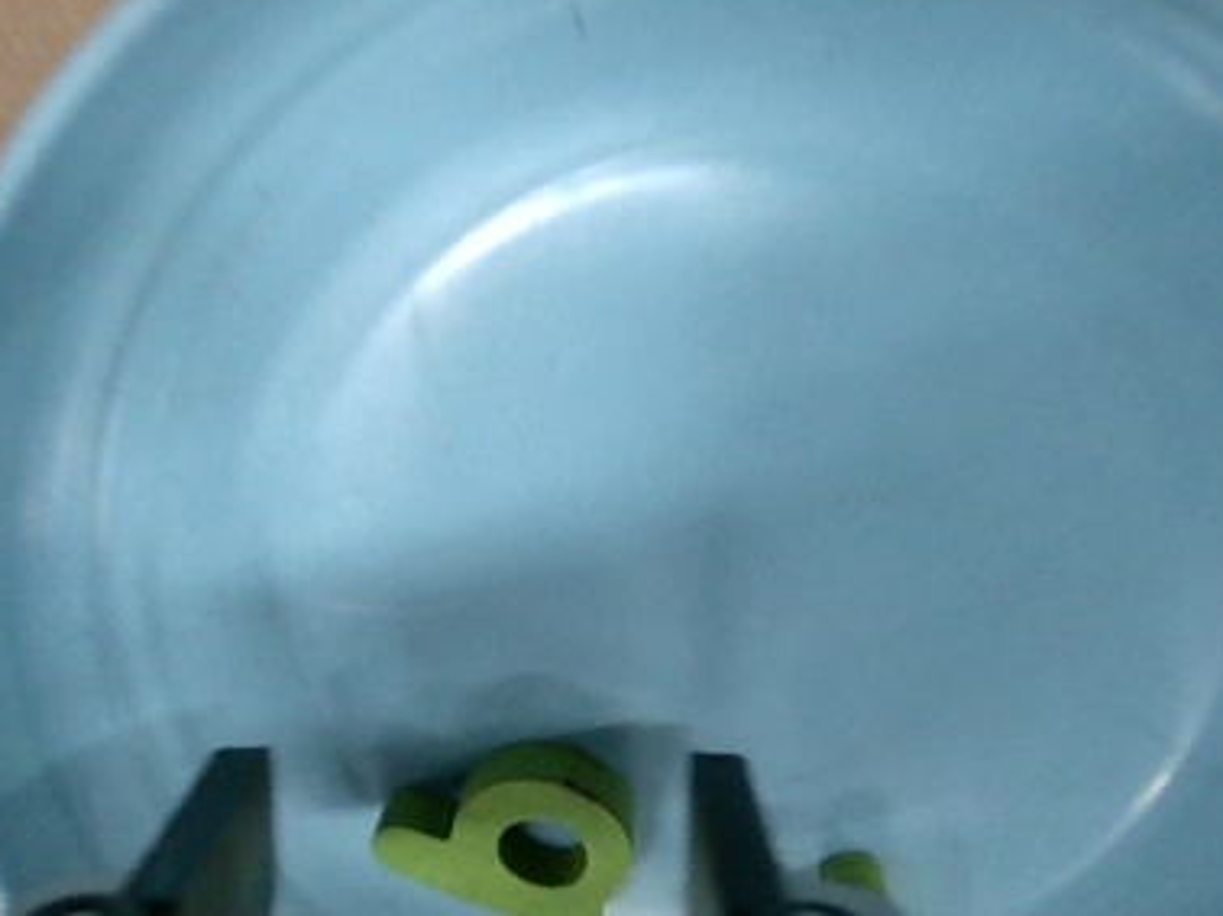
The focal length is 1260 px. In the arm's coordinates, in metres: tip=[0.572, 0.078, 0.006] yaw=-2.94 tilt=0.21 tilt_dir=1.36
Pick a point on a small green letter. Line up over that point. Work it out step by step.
Small green letter: at (516, 836)
Going straight down, the gripper lands at: (475, 858)
Gap right in the picture ≈ 0.005 m
Gap up in the picture ≈ 0.001 m
Picture right, in the arm's axes = (cos(yaw), sin(yaw)) = (cos(-2.94), sin(-2.94)) = (-0.980, -0.200)
Picture up, in the arm's axes = (-sin(yaw), cos(yaw)) = (0.200, -0.980)
Move = gap right × picture right + gap up × picture up = 0.005 × (-0.980, -0.200) + 0.001 × (0.200, -0.980) = (-0.005, -0.002) m
New position = tip + move = (0.572, 0.078) + (-0.005, -0.002) = (0.567, 0.076) m
Length of the move = √((-0.005)² + (-0.002)²) = 0.005 m
Already lined up (within 0.02 m)? 0.005 < 0.02, so yes
